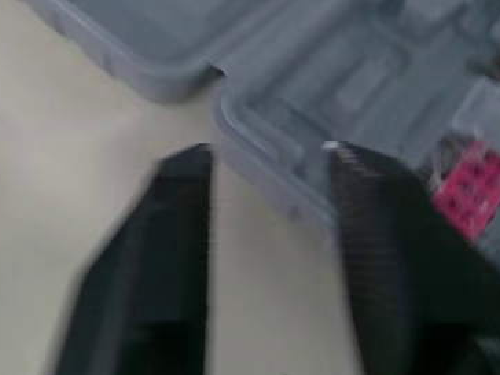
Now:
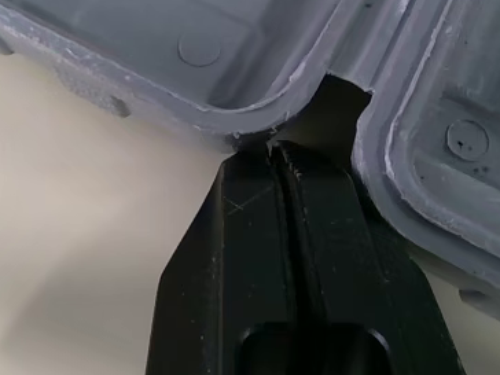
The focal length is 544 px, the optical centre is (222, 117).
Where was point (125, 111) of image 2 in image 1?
moved
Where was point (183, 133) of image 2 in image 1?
moved
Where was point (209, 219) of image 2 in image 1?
on the gripper
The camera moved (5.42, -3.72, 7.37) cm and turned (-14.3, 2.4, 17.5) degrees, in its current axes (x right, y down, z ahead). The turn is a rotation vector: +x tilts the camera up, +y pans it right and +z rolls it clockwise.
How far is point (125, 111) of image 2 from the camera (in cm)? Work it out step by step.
Same point in image 1: it moved, so can't triangulate
Depth by eye ≈ 9.0 cm
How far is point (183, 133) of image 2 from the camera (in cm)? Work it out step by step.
Same point in image 1: it moved, so can't triangulate
Depth by eye ≈ 8.1 cm
